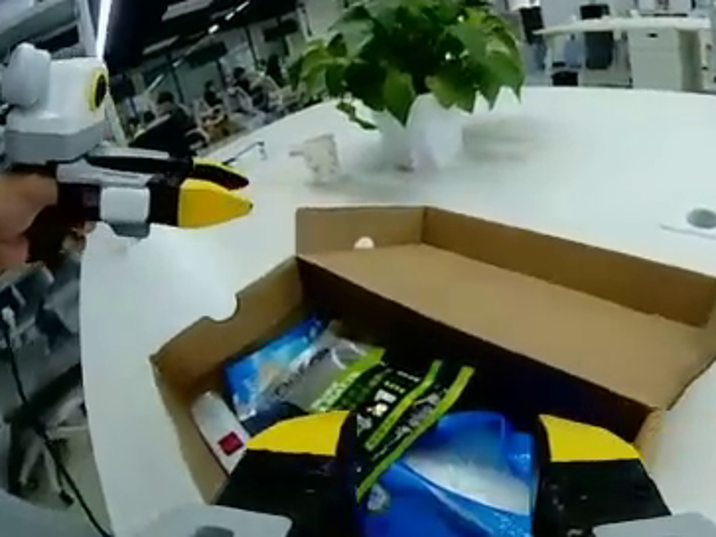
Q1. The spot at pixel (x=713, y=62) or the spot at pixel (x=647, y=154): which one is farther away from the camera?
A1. The spot at pixel (x=713, y=62)

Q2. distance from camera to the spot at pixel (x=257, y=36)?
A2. Around 5477 mm

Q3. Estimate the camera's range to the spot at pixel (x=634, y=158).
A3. Around 486 mm

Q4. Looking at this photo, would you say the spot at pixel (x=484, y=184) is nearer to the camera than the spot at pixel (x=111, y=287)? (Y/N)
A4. Y

